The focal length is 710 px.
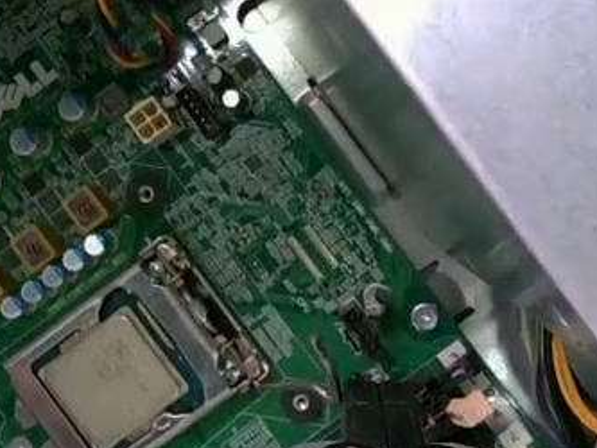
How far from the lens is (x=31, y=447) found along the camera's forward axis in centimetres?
21.4

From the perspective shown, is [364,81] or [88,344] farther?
[88,344]

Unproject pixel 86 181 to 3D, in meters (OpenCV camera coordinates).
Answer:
(-0.061, -0.012, 0.210)

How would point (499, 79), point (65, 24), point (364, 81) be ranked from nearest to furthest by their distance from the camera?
point (499, 79)
point (364, 81)
point (65, 24)

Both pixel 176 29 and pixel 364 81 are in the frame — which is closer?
pixel 364 81

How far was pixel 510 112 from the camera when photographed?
6.2cm

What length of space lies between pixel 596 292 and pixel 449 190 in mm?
30

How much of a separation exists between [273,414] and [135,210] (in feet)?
0.236

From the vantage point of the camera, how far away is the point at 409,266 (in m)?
0.207

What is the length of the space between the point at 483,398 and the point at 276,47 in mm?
117

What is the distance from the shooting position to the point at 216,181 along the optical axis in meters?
0.208

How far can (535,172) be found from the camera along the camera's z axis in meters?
0.062

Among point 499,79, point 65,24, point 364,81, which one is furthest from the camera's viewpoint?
point 65,24

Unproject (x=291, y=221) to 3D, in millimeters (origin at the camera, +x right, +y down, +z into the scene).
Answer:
(-2, -1, 208)

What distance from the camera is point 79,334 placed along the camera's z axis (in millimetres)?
209

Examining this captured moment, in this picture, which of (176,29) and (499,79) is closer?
(499,79)

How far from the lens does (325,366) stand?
0.210 metres

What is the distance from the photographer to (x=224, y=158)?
0.682ft

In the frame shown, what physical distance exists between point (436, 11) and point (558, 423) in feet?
0.550

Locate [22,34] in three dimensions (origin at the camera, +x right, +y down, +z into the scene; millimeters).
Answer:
(-80, -55, 209)

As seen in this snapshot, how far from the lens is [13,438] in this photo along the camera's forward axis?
21.4 cm
